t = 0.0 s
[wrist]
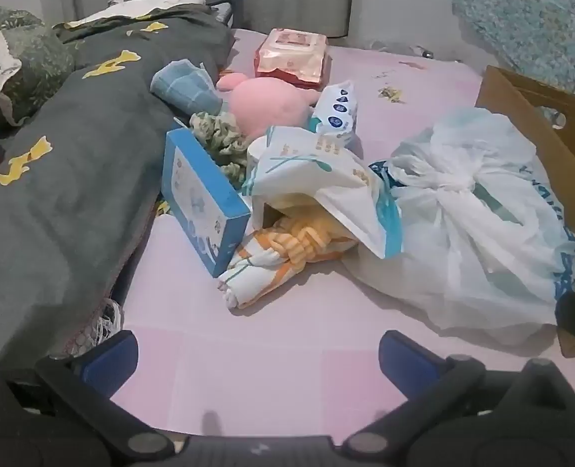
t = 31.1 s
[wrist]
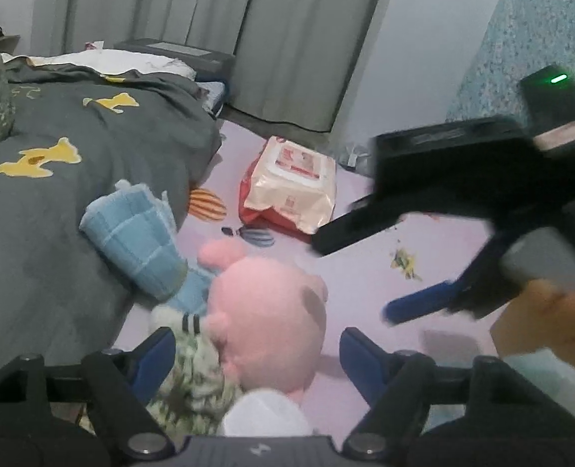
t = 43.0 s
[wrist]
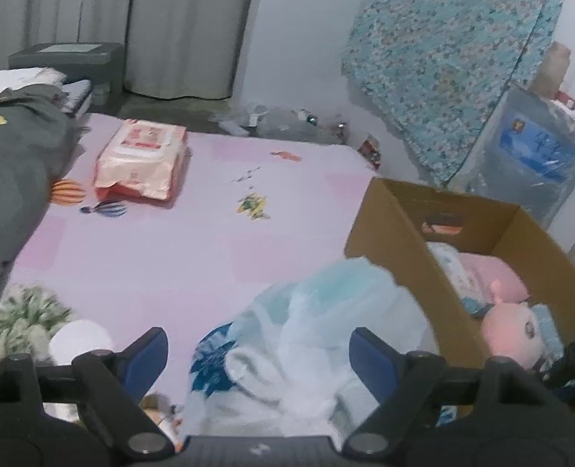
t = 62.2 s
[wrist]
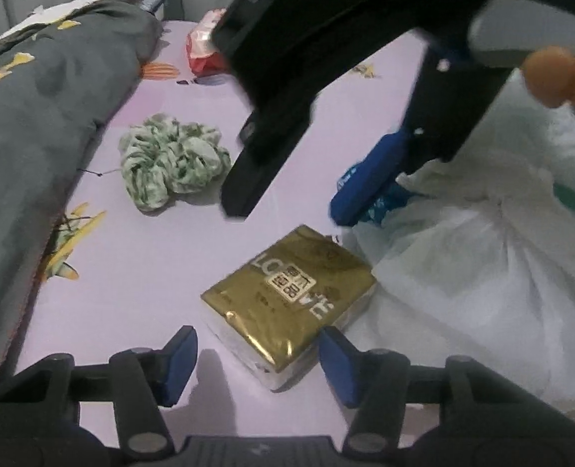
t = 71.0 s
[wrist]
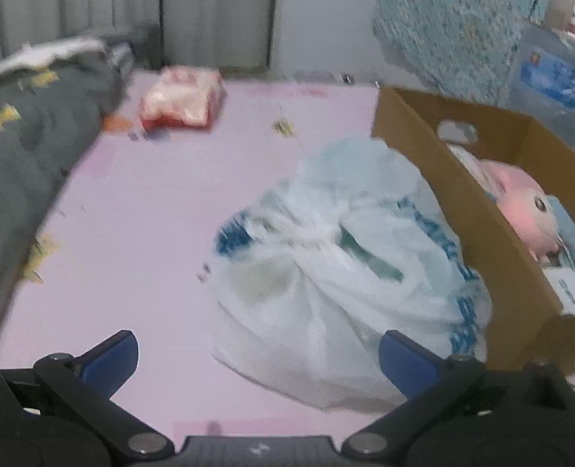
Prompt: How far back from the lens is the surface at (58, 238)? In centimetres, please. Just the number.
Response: 32.8

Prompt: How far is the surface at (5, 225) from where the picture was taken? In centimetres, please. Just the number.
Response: 28.4

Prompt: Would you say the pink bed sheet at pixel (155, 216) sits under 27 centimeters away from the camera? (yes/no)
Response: no

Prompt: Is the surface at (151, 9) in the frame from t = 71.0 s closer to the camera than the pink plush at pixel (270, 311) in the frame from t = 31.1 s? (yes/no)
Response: no

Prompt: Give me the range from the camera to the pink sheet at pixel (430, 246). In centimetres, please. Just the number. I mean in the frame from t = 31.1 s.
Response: 54.3

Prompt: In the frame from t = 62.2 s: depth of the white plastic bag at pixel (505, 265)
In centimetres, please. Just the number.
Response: 14.7

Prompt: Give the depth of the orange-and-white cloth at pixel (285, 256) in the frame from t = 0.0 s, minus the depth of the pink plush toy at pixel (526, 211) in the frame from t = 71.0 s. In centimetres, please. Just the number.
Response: -7.6

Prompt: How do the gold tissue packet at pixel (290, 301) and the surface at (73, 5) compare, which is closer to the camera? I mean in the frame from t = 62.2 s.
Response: gold tissue packet at pixel (290, 301)

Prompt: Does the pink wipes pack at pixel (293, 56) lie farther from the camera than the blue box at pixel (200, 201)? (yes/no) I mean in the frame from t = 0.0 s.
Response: yes

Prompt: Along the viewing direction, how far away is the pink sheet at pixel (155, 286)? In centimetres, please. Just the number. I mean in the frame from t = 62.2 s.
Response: 20.1

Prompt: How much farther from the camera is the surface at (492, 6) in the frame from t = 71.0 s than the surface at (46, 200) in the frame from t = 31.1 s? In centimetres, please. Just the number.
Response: 84.9

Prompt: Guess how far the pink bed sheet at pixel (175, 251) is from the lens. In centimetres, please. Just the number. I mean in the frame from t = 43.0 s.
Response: 42.7

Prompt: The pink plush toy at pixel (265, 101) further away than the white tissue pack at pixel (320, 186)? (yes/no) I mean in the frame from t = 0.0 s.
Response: yes

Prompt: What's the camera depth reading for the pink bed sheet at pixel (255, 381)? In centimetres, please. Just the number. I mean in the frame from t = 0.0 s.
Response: 24.4

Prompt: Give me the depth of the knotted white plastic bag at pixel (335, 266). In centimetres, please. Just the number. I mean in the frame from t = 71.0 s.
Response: 24.5

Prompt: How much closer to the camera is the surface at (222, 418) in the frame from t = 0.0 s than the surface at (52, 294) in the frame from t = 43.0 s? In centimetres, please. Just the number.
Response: 5.8

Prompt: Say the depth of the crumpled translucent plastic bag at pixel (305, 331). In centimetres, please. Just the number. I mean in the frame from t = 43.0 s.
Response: 25.5

